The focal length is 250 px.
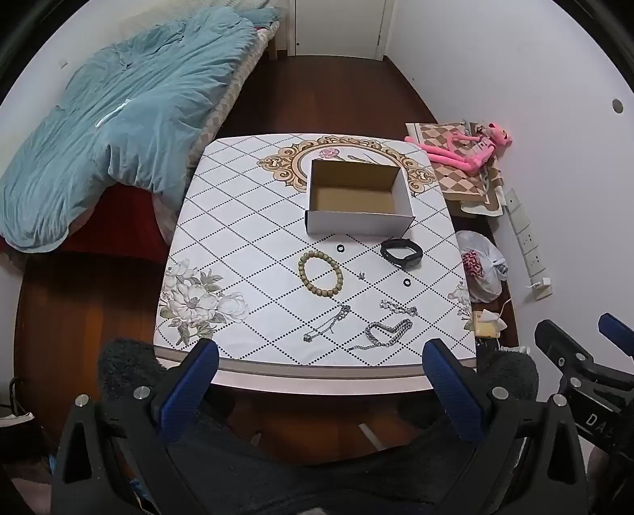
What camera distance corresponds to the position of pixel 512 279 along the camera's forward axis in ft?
2.508

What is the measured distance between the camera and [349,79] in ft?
5.112

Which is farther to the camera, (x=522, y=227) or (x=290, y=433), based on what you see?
(x=522, y=227)

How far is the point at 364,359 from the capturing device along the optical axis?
0.351 metres

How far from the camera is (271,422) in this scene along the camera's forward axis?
64.9cm

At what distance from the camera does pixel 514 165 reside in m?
0.692

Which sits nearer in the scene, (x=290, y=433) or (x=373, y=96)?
(x=290, y=433)

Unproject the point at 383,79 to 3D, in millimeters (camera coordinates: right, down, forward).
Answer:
(545, -1476, 1610)

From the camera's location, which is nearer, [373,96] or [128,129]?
[128,129]

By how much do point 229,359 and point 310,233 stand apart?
253mm

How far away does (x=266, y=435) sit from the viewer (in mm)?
627

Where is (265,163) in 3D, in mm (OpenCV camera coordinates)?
(-114, -208, 513)

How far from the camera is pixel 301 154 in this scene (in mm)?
530

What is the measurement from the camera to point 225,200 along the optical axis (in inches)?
18.42

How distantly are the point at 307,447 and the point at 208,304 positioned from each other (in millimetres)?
591

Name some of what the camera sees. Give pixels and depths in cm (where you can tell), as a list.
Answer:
- cardboard box (358,231): 42.9 cm
- bench (244,220): 44.8 cm
- thin chain bracelet (387,333)

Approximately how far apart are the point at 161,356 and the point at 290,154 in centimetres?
48.7

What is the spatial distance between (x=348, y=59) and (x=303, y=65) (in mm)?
478
